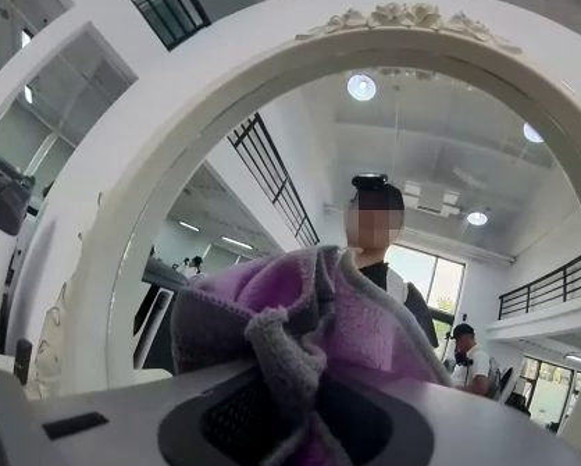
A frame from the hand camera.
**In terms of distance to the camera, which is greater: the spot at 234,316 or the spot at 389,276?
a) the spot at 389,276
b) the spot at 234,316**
a) the spot at 389,276

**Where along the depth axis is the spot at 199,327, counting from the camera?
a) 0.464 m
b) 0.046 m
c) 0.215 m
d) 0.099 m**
d) 0.099 m

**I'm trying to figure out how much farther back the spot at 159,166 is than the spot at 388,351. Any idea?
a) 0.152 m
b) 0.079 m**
a) 0.152 m

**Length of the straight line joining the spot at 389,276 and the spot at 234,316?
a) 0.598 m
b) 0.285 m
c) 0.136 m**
a) 0.598 m

